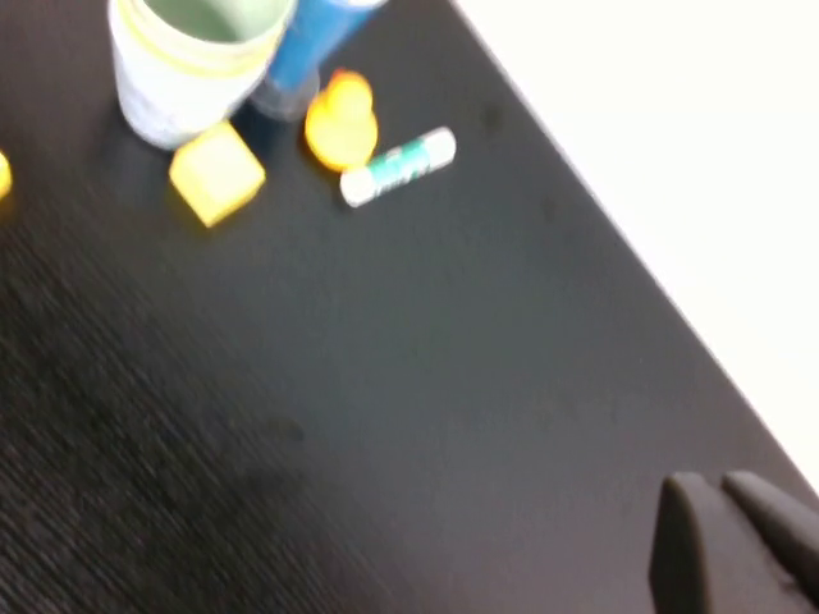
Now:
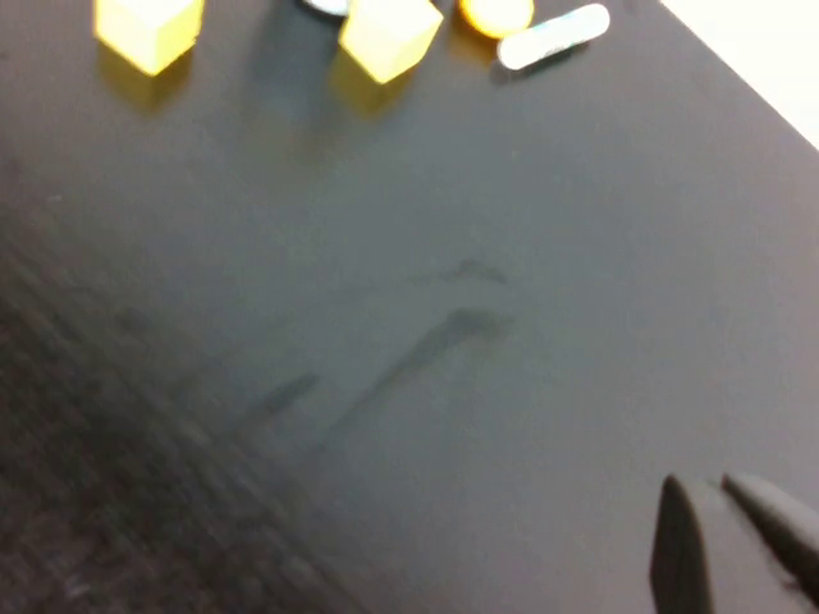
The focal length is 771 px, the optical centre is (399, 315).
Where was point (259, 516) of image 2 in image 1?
out of view
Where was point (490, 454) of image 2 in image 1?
out of view
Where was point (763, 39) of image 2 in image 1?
[628, 149]
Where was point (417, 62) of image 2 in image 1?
[247, 203]
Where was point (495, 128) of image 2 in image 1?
[319, 269]
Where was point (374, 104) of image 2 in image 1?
[196, 247]
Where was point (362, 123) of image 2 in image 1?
[181, 269]
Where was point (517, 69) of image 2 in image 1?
[355, 204]
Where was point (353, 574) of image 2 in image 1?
out of view
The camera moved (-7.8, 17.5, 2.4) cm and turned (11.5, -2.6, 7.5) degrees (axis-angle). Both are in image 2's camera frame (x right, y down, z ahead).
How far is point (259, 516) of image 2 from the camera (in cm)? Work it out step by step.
Same point in image 1: out of view, so can't triangulate
Estimated depth ≈ 30.4 cm
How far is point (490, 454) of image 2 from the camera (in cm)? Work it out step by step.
Same point in image 1: out of view, so can't triangulate
Estimated depth ≈ 35.2 cm
